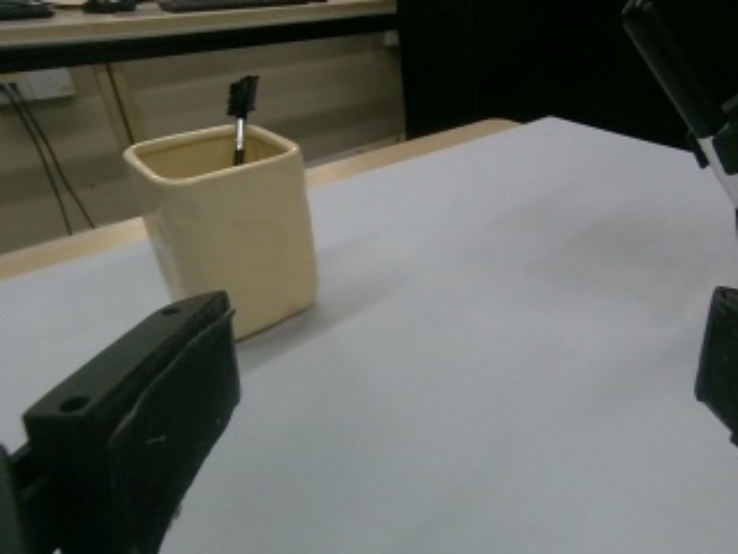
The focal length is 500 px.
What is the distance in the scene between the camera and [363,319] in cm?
32.9

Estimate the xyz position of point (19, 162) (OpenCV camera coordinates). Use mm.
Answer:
(-822, -271, 1265)

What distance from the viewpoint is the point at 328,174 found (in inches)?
23.67

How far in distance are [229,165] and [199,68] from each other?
128.0 cm

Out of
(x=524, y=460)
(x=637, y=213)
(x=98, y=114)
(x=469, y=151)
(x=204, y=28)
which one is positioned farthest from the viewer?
(x=98, y=114)

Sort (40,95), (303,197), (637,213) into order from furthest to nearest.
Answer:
(40,95), (637,213), (303,197)

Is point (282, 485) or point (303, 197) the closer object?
point (282, 485)

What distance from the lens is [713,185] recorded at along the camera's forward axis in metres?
0.475

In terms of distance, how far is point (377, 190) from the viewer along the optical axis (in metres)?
0.506

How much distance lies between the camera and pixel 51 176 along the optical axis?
1.317 meters

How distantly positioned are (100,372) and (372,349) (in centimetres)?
24.1

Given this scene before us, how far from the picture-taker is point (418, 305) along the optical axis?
0.338 metres

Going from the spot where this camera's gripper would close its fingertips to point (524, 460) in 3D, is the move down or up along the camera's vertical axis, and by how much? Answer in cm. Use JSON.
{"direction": "down", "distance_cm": 7.9}

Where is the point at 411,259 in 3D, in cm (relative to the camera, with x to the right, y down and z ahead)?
(3.4, -1.4, 39.1)

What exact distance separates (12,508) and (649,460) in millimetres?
249

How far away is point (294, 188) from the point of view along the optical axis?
0.955 ft

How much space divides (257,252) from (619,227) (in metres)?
0.307

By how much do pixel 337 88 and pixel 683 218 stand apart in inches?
59.43

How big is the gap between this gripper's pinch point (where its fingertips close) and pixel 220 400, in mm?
54

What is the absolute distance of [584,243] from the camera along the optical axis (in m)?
0.396

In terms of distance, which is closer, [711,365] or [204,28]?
[711,365]

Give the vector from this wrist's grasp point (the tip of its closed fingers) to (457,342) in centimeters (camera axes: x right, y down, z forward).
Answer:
(3.4, 3.3, 19.2)

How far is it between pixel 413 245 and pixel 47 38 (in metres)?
0.888

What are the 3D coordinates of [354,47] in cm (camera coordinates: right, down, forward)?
(-4.7, -78.5, 172.0)

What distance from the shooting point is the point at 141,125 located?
4.671 ft

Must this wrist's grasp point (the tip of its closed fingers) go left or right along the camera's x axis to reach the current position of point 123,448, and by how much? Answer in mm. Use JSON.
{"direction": "left", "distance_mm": 50}

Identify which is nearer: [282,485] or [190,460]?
[190,460]
